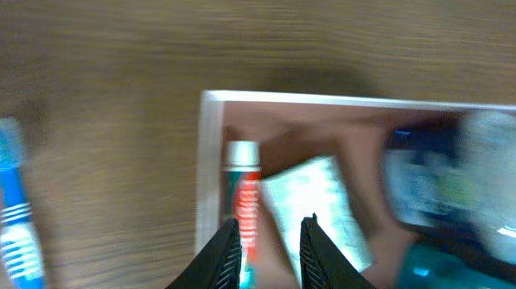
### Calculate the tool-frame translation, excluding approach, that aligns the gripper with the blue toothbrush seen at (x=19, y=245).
16.3 cm left, 7.2 cm down

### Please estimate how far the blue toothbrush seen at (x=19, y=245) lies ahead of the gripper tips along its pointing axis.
about 5.9 cm

